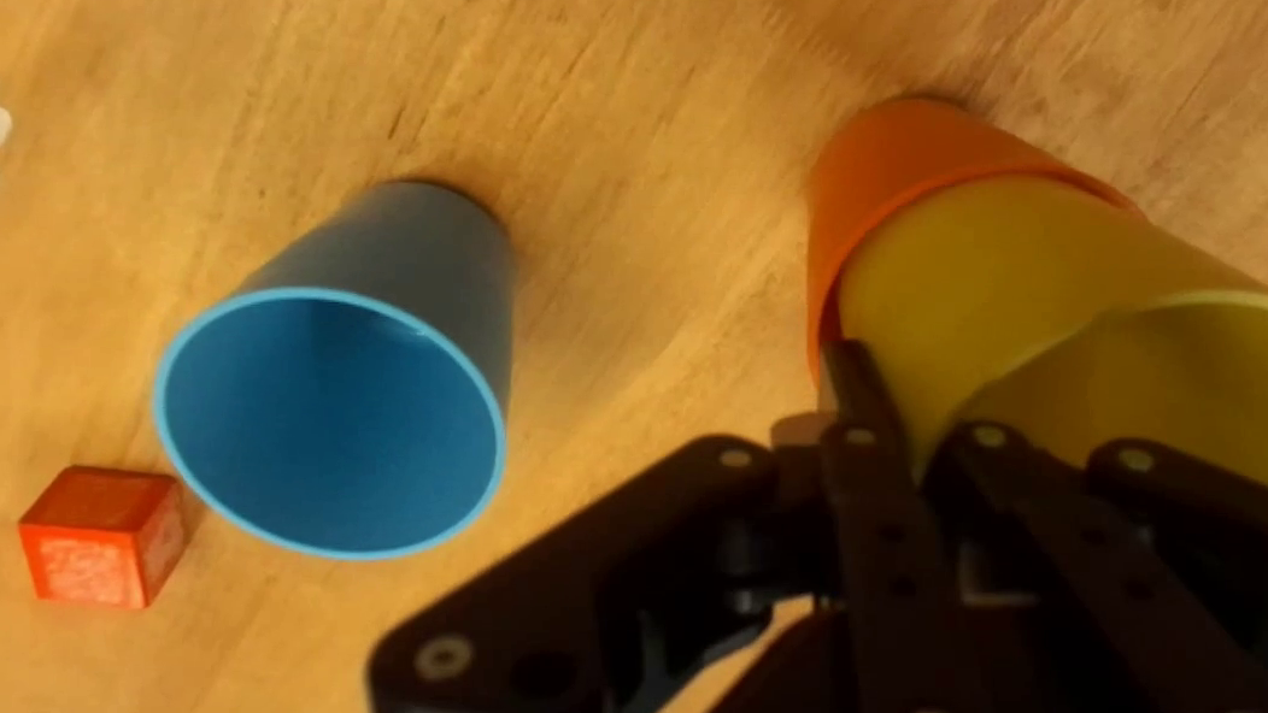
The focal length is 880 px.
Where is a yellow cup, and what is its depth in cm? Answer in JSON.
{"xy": [1004, 267], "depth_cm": 14.9}
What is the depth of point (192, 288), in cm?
27.5
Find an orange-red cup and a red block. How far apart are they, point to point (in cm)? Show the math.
Orange-red cup: at (896, 155), depth ≈ 20.7 cm
Red block: at (101, 541), depth ≈ 29.0 cm
Difference across the image ≈ 26.8 cm
Depth difference = 29.0 − 20.7 = 8.3 cm
Straight-line distance = √(difference across the image² + depth difference²) = √(26.8² + 8.3²) = 28.1 cm
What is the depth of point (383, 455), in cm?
24.1
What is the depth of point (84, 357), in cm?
28.7
